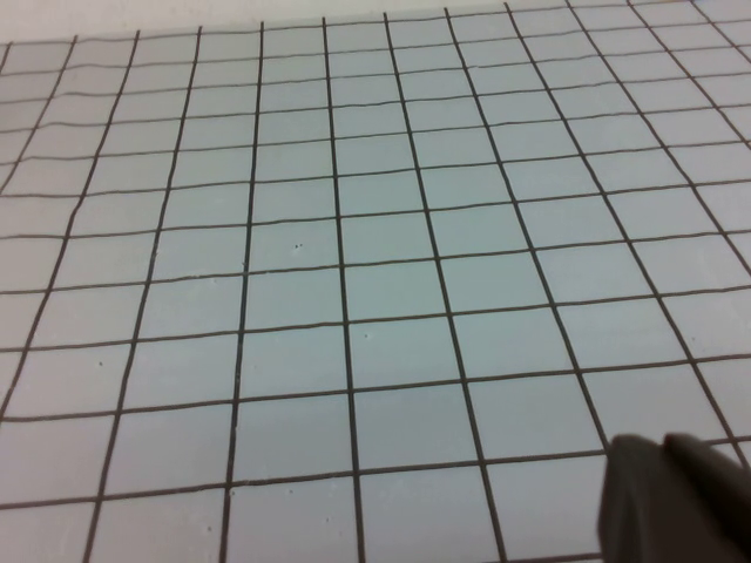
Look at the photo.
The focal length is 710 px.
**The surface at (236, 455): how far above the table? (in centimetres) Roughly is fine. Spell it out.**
Zero centimetres

